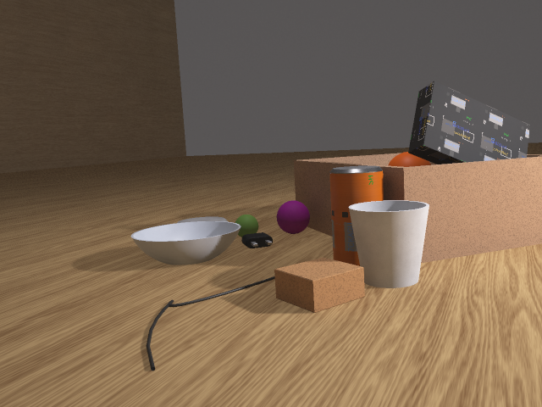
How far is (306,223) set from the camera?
0.850 meters

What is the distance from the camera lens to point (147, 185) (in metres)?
2.087

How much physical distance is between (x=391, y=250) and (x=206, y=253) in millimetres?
264

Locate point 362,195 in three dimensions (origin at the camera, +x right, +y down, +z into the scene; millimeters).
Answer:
(108, -10, 599)

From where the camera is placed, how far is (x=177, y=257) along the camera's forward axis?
2.197ft

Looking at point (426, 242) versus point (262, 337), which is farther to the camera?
point (426, 242)

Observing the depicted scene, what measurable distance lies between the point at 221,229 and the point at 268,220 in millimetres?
263

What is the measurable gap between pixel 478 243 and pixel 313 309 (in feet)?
0.967

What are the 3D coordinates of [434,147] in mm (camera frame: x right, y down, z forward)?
(217, -74, 665)

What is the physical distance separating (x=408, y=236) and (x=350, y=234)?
0.104 m

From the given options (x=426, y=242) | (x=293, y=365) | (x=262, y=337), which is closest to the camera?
(x=293, y=365)

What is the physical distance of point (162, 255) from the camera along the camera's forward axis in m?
0.671

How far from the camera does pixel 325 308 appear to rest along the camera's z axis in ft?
1.571

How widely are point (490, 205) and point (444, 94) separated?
0.543ft

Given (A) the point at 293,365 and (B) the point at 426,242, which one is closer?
(A) the point at 293,365

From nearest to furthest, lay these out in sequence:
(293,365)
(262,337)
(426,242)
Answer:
(293,365) < (262,337) < (426,242)

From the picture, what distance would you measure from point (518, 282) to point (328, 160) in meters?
0.503

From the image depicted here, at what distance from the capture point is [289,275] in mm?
499

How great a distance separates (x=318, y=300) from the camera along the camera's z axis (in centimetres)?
47.3

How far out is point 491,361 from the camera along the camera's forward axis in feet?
1.144

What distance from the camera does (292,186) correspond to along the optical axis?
171.1 centimetres

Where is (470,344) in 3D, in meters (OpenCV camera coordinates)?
(0.152, 0.108, 0.379)
